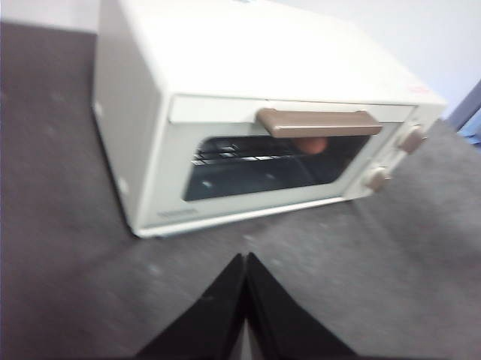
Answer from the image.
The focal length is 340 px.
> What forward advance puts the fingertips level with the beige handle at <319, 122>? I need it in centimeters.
19.4 cm
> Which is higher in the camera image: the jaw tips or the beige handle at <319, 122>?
the beige handle at <319, 122>
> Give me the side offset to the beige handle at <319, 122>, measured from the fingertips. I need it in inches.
2.5 in to the right
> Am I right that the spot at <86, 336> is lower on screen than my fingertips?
yes
